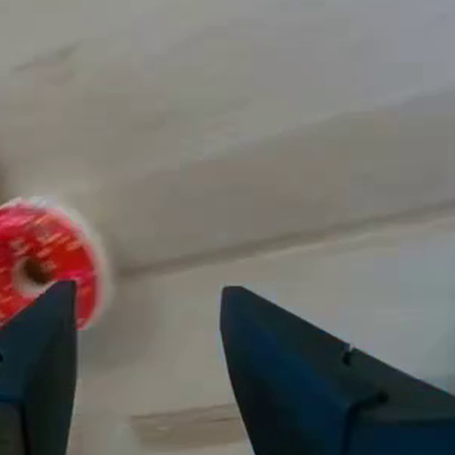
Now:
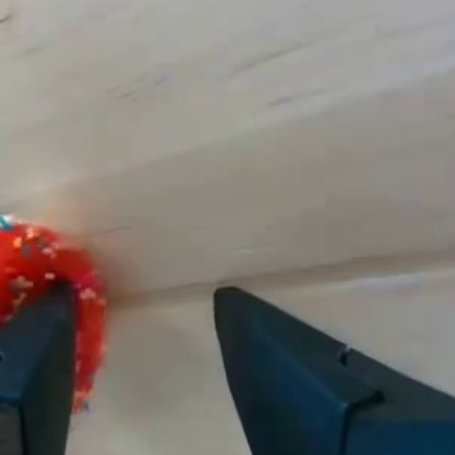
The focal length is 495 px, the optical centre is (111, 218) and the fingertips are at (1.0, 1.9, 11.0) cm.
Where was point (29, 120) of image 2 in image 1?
[70, 140]
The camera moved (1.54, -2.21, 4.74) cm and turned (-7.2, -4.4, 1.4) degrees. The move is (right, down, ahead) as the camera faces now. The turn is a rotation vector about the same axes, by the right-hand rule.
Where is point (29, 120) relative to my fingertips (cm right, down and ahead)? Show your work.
Match in image 1: (70, 140)
Lens distortion: small
With the camera's turn undone = (70, 140) rotated by (7.2, 4.4, -1.4) degrees = (105, 76)
Parallax in x = 105 - 29 = 76 px
Pixels from centre = 105 - 111 = -6 px
Depth = (focal length · move right - pixels from centre · move ahead) / parallax = (495 · 1.54 - (-6) · 4.74) / 76 = (762.3 - (-28.44)) / 76 = 790.74 / 76 = 10.4 cm
Right of the camera = (x - centre x) · depth / focal length = (29 - 111) · 10.4 / 495 = -1.7 cm
Down from the camera = (y - centre y) · depth / focal length = (120 - 218) · 10.4 / 495 = -2.1 cm
Offset = (right, down, depth) - fingertips = (-1.7, -2.1, 10.4) - (1.0, 1.9, 11.0) = (-2.7, -4.0, -0.6) cm
Between the fingers? no
